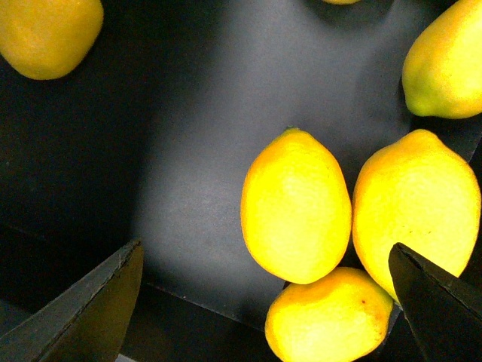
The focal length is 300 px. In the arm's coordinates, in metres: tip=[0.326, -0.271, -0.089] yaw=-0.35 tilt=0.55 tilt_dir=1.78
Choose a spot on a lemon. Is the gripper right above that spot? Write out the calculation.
Lemon: at (295, 199)
Going straight down, the gripper lands at: (288, 223)
Gap right in the picture ≈ 0.003 m
Gap up in the picture ≈ 0.013 m
Picture right, in the arm's axes = (cos(yaw), sin(yaw)) = (cos(-0.35), sin(-0.35)) = (0.939, -0.343)
Picture up, in the arm's axes = (-sin(yaw), cos(yaw)) = (0.343, 0.939)
Move = gap right * picture right + gap up * picture up = 0.003 * (0.939, -0.343) + 0.013 * (0.343, 0.939) = (0.007, 0.011) m
Goal = tip + move = (0.326, -0.271) + (0.007, 0.011) = (0.333, -0.260) m
Length of the move = sqrt(0.007^2 + 0.011^2) = 0.013 m
Lined up (within 0.02 m)? 0.013 < 0.02, so yes
